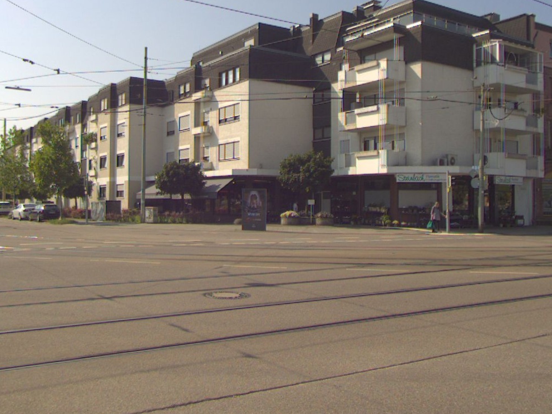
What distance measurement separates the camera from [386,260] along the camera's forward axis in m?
14.3

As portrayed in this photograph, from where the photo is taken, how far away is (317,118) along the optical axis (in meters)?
42.7

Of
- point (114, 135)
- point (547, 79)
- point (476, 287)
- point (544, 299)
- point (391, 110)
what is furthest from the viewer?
point (114, 135)

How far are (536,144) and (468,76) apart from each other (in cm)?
662

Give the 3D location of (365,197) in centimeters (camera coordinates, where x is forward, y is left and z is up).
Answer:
(3857, -596, 68)

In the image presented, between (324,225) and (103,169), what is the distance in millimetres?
27246

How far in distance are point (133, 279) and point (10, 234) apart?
12.8 meters

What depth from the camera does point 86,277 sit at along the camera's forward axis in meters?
9.71

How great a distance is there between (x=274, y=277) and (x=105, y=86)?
1759 inches

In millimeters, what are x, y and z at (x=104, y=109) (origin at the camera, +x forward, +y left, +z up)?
(51425, 16664, 9103)

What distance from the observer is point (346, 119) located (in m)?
37.8

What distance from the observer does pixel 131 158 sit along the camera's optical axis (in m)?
48.7

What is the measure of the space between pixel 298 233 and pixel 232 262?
13191mm

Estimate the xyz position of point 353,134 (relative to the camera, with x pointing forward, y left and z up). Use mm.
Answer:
(39760, -5343, 4922)

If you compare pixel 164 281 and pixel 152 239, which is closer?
pixel 164 281

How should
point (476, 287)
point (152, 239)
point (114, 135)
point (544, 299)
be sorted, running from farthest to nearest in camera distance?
point (114, 135) → point (152, 239) → point (476, 287) → point (544, 299)

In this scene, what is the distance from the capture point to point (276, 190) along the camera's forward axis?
41473 millimetres

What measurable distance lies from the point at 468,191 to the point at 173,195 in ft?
76.4

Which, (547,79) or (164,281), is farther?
(547,79)

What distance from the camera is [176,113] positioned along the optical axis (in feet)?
154

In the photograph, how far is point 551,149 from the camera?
144 feet

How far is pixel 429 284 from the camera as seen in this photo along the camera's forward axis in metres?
10.6

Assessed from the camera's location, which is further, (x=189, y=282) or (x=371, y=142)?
(x=371, y=142)
